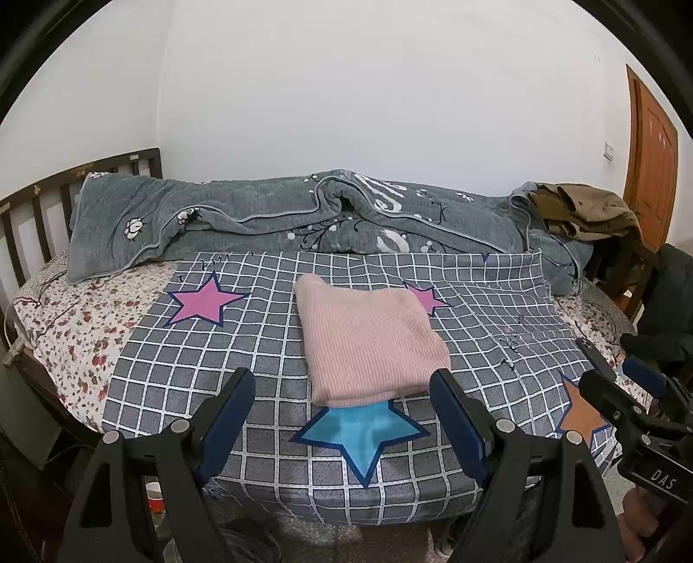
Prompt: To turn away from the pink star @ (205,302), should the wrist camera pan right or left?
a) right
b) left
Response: a

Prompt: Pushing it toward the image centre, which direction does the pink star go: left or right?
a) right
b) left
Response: a

